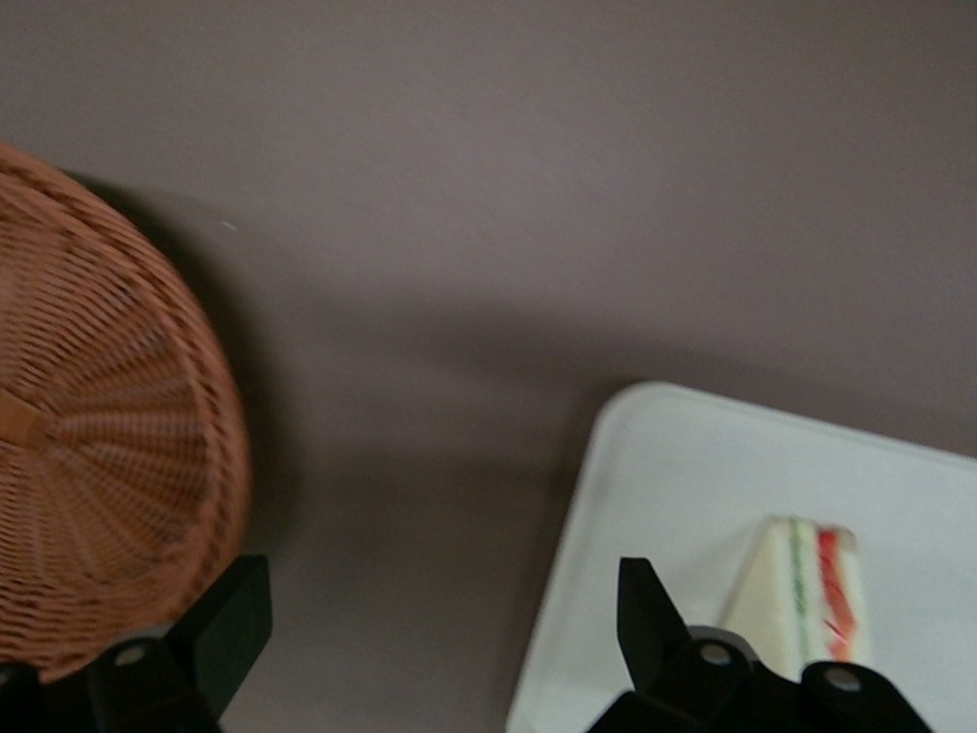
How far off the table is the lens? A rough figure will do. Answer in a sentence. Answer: The camera is at 0.33 meters.
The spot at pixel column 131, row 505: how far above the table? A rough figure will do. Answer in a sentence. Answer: It's 0.02 meters up.
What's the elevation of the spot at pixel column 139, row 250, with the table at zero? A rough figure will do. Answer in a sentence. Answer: Its height is 0.06 meters.
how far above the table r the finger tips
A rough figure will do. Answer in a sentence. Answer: The drop is 0.18 meters.
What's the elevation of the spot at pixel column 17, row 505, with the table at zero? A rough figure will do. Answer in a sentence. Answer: Its height is 0.02 meters.
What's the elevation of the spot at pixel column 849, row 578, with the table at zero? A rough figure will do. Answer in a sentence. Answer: Its height is 0.03 meters.
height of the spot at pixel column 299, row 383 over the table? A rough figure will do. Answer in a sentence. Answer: Its height is 0.00 meters.
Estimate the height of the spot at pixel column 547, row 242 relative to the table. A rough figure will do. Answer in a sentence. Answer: It's 0.00 meters up.
